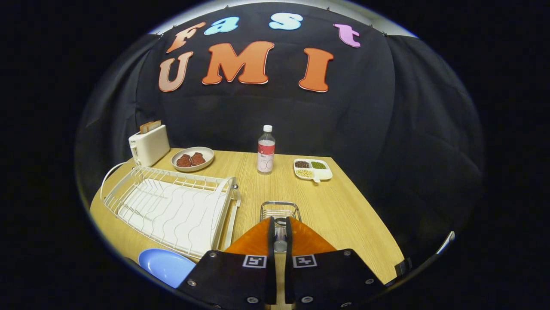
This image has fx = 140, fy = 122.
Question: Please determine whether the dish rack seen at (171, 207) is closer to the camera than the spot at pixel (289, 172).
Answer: yes

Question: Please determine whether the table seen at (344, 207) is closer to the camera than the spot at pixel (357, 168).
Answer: yes

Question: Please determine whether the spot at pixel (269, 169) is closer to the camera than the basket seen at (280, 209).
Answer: no

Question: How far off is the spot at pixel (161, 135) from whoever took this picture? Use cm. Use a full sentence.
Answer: From the lens, the spot at pixel (161, 135) is about 47.4cm away.

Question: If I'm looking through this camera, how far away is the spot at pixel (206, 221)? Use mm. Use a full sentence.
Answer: Along the camera's viewing axis, the spot at pixel (206, 221) is 276mm out.

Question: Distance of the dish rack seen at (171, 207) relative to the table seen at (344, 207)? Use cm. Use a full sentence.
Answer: From the table seen at (344, 207) to the dish rack seen at (171, 207) it is 50.3cm.

